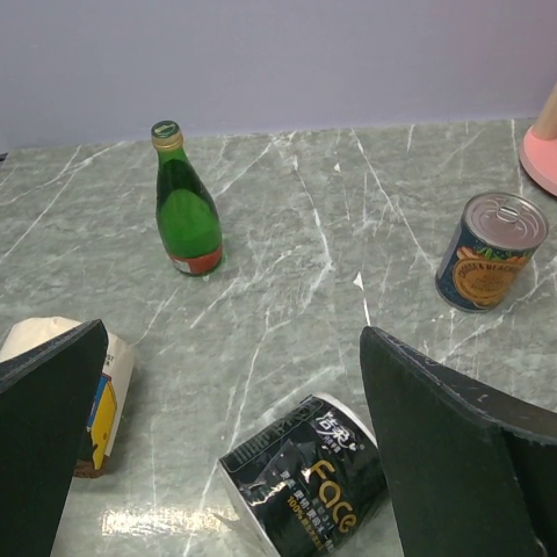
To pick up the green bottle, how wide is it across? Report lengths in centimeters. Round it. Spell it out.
five centimetres

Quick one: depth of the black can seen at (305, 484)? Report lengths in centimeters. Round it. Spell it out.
thirty-one centimetres

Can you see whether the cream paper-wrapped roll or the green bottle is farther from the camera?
the green bottle

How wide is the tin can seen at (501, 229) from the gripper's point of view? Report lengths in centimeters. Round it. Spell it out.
seven centimetres

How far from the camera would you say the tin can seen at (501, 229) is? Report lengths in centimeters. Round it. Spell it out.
forty-two centimetres

